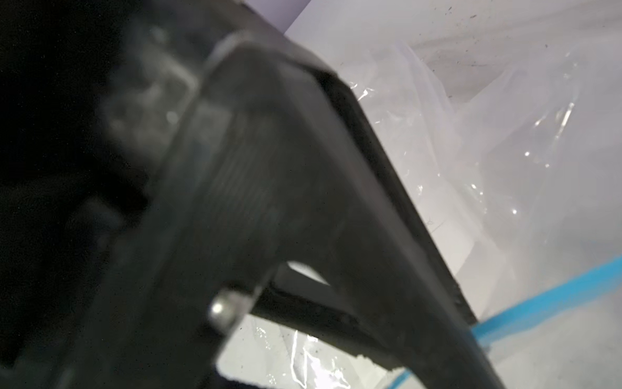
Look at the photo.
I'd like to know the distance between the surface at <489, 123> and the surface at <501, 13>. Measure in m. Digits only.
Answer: 0.113
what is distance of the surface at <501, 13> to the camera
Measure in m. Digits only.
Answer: 0.296
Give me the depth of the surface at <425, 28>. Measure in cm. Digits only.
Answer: 35.5
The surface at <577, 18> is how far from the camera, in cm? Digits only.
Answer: 24.3
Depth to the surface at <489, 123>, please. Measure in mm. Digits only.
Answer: 245
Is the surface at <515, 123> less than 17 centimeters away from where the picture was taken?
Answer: No
